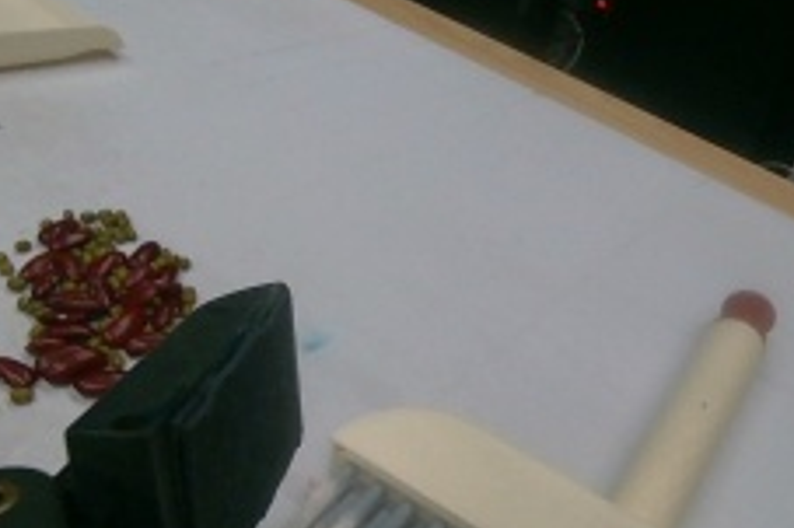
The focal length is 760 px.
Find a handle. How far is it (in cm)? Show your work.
Position in the image: (676, 452)
Opposite edges: (676, 394), (729, 422)
Size in pixels = √((729 - 676)² + (422 - 394)²) = 60 px
True size ≈ 2.1 cm
Distance from the camera = focal length · true size / size in pixels = 760 · 2.1 / 60 = 26.6 cm
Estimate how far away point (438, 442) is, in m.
0.236
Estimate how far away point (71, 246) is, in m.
0.268
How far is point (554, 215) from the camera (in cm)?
36.8
